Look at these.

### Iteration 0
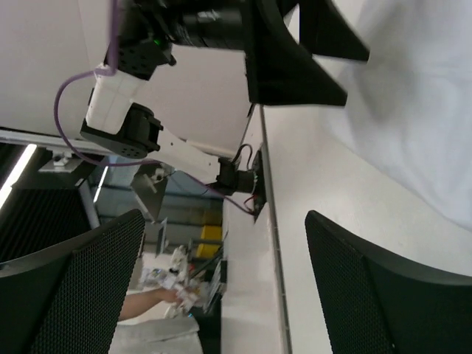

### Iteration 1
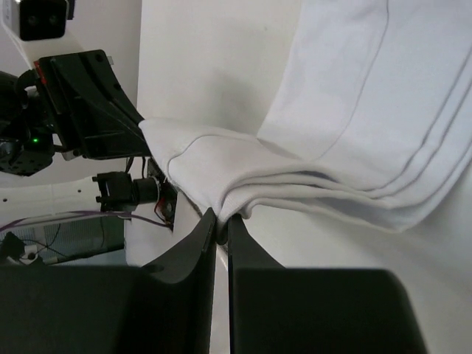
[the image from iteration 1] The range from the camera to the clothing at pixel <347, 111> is twenty-five centimetres.
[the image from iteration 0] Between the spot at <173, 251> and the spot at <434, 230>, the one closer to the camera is the spot at <434, 230>.
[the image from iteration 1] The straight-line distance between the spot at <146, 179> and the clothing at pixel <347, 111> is fifty-four centimetres.
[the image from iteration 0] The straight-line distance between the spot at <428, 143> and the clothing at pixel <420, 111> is three centimetres.
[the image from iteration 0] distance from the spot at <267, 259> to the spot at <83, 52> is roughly seventy-six centimetres
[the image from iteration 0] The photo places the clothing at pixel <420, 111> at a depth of twenty-seven centimetres.
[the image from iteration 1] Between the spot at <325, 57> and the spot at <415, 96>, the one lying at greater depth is the spot at <325, 57>.
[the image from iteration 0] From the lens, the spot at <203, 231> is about five hundred thirty-five centimetres away.
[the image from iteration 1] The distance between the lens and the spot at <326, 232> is thirty centimetres.
